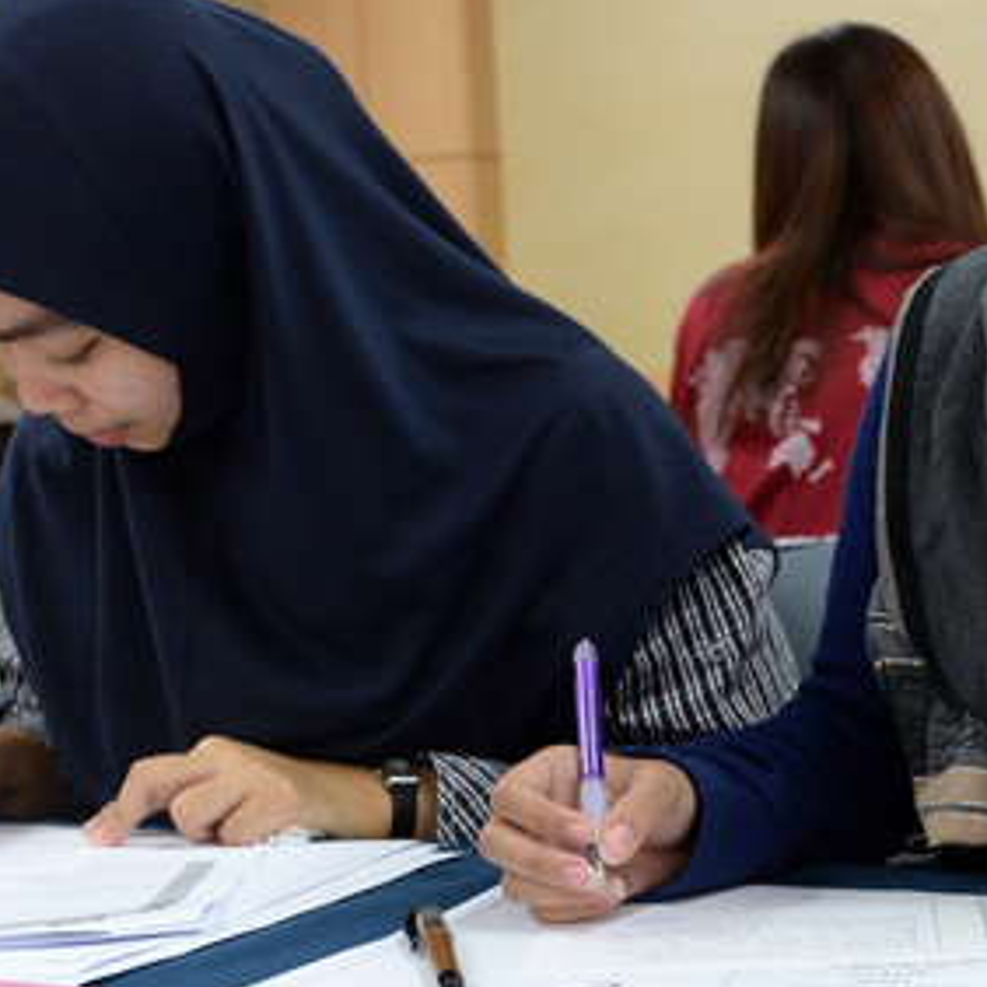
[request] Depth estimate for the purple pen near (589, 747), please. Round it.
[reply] roughly 139 centimetres
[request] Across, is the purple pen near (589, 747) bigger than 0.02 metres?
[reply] no
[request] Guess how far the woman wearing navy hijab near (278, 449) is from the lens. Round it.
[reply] roughly 173 centimetres
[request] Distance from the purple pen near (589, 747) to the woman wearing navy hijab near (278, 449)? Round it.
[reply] roughly 42 centimetres
